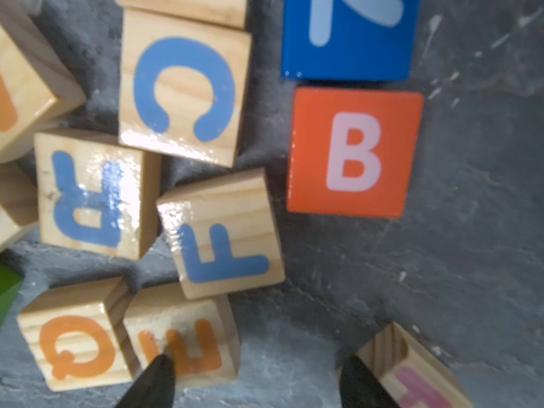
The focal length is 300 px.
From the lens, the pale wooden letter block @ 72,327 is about 9 cm away.
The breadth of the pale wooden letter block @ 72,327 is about 3 cm.
